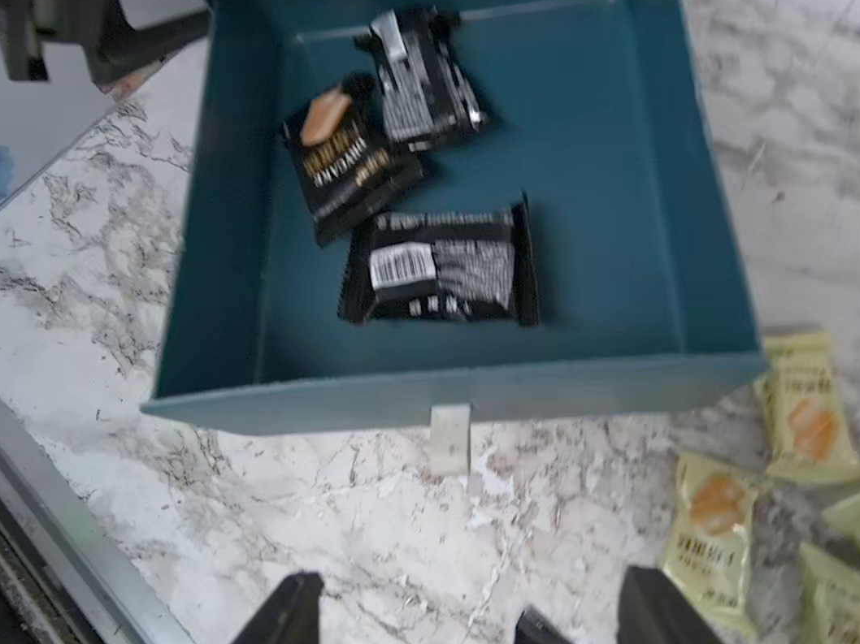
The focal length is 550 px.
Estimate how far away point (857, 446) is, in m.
0.322
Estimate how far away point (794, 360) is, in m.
0.329
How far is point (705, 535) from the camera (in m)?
0.296
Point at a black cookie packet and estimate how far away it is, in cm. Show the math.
Position in the image: (434, 112)
Opposite edges: (399, 8), (446, 144)
Size in the image = √((446 - 399)² + (144 - 8)²) = 144 px
True size ≈ 6.9 cm
Depth = focal length · true size / size in the image = 550 · 6.9 / 144 = 26.4 cm
